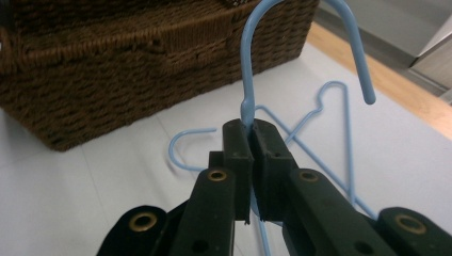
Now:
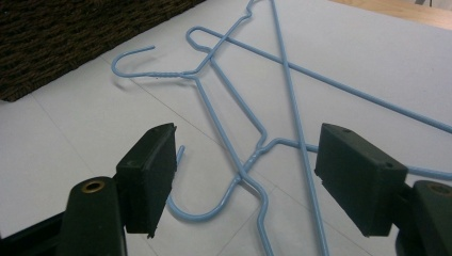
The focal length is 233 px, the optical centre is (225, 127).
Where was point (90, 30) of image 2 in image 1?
[154, 92]
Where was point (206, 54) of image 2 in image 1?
hidden
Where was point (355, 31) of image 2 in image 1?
[433, 168]
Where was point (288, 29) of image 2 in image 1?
[358, 141]
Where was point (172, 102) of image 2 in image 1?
hidden
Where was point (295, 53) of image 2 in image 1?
[363, 181]
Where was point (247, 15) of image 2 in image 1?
[318, 109]
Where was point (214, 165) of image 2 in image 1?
out of view
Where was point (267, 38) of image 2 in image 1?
[334, 148]
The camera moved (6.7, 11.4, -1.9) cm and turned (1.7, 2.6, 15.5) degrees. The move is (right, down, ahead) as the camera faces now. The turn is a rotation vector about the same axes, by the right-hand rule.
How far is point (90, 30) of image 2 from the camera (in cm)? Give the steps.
Same point in image 1: (154, 92)
Lens distortion: small
With the camera's turn undone = (154, 92) rotated by (-1.7, -2.6, -15.5) degrees = (137, 120)
Disparity in y = 120 - 30 = 90 px
Pixels from centre = 120 - 127 = -7 px
Depth = (focal length × move down - pixels from centre × move ahead) / disparity = (233 × 11.4 - (-7) × (-1.9)) / 90 = (2656.2 - 13.3) / 90 = 2642.9 / 90 = 29.4 cm
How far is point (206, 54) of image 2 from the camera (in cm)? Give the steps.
Same point in image 1: hidden, so can't triangulate
Depth by eye ≈ 29.3 cm
